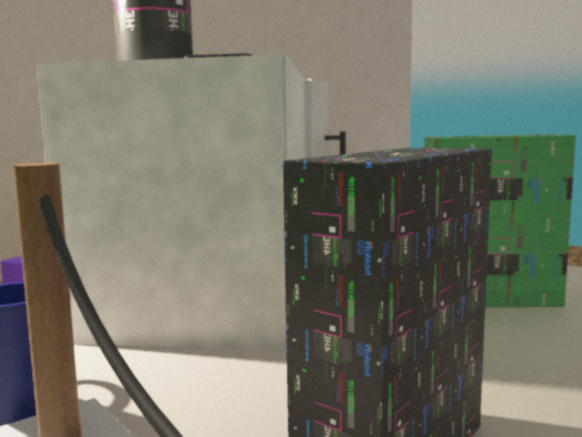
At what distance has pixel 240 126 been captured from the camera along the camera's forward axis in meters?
0.56

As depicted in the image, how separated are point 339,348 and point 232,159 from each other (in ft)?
0.96

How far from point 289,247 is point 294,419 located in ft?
0.34

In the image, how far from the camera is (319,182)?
1.010 ft

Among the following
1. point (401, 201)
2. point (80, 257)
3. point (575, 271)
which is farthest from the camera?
point (575, 271)

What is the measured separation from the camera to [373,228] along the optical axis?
0.957ft

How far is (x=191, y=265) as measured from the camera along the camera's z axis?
584 millimetres

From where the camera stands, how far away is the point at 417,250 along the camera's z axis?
12.66 inches

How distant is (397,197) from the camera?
0.977 feet

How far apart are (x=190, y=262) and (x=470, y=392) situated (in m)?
0.30

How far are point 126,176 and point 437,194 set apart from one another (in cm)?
34.8

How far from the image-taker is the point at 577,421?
0.45m

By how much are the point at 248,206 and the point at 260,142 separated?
6.5 centimetres

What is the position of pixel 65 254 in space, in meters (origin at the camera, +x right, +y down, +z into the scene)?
(-0.136, 0.022, 0.338)

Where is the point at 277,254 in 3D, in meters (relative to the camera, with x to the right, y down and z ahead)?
(-0.014, 0.036, 0.575)

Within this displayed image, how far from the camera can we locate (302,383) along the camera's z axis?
335 mm

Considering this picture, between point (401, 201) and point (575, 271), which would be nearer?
point (401, 201)

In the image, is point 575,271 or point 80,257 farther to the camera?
point 575,271

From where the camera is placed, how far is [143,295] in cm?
59.4

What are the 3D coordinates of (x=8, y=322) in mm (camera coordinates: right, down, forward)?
(-214, 78, 424)

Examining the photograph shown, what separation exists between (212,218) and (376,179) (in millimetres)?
313

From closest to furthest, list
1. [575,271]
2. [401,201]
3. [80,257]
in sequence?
[401,201], [80,257], [575,271]
